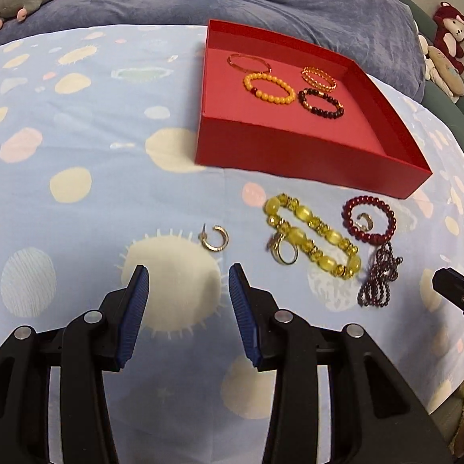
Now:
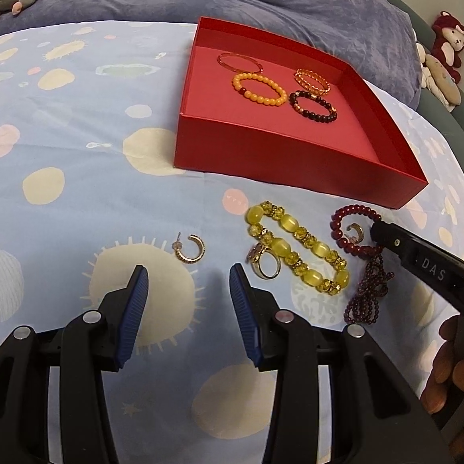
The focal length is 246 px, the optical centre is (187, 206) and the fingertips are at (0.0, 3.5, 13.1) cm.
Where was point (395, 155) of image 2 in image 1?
[401, 148]
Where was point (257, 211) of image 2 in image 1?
[274, 203]
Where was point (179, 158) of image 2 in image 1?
[200, 155]
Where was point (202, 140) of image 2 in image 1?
[220, 138]
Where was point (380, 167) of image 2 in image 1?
[386, 159]
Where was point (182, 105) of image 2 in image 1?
[202, 105]
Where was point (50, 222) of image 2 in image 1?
[80, 218]
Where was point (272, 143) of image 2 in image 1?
[285, 140]
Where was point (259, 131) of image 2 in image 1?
[271, 128]
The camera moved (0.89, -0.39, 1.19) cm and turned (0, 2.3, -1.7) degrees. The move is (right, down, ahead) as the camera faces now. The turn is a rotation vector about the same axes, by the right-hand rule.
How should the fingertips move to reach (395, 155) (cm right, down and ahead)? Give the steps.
In image 1: (401, 148)
Lens distortion: too large to triangulate
Depth ≈ 19.7 cm
Right of the camera ≈ 23.3 cm
Down from the camera ≈ -5.7 cm
From the fingertips = (right, down, depth) − fingertips = (23.3, -5.7, 19.7) − (0.0, 3.5, 13.1) = (23.3, -9.2, 6.6) cm
Between the fingers? no
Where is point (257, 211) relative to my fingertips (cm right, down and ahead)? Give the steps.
In image 1: (274, 203)
Lens distortion: small
Without the rotation = (274, 203) rotated by (0, -2.3, 1.7) degrees = (263, 205)
Parallax in x = 263 − 257 = 6 px, too small to triangulate
Depth ≈ 16.2 cm
Right of the camera = (x − centre x) × depth / focal length = (257 − 187) × 16.2 / 246 = 4.6 cm
Down from the camera = (y − centre y) × depth / focal length = (211 − 206) × 16.2 / 246 = 0.3 cm
From the fingertips = (right, down, depth) − fingertips = (4.6, 0.3, 16.2) − (0.0, 3.5, 13.1) = (4.6, -3.2, 3.1) cm
Between the fingers? no
